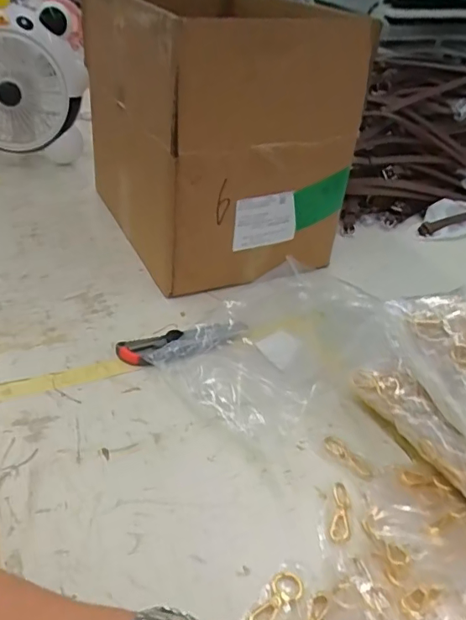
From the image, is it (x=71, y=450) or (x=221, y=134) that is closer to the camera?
(x=71, y=450)

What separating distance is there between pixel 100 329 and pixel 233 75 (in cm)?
31.2

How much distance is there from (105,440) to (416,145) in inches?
30.15

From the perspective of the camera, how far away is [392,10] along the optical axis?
1667mm

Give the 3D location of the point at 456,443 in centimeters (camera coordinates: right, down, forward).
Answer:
(18.8, 11.2, 44.7)

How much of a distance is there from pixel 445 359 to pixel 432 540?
14.1 cm

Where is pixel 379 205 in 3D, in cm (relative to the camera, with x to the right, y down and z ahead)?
(25.0, -17.9, 90.5)

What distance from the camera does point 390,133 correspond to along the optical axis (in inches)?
36.65

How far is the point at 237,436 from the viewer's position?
1.618 ft

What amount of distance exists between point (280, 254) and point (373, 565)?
16.20 inches

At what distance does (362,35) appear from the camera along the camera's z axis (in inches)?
23.25

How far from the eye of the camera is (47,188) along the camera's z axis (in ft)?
3.129

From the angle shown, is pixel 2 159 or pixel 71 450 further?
pixel 2 159

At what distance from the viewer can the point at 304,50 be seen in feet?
1.868

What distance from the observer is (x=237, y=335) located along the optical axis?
0.596 meters

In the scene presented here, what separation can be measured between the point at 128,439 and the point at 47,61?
74.5 centimetres

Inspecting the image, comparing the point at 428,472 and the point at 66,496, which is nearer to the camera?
the point at 66,496

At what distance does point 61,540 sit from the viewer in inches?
15.44

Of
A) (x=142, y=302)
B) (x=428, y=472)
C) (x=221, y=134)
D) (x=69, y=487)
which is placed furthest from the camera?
(x=142, y=302)

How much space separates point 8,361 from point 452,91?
2.998 feet

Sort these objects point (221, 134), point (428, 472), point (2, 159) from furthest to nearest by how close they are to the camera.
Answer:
point (2, 159) > point (221, 134) > point (428, 472)

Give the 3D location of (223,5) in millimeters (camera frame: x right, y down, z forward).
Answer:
(-16, -512, 875)

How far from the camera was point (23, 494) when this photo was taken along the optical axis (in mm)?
423
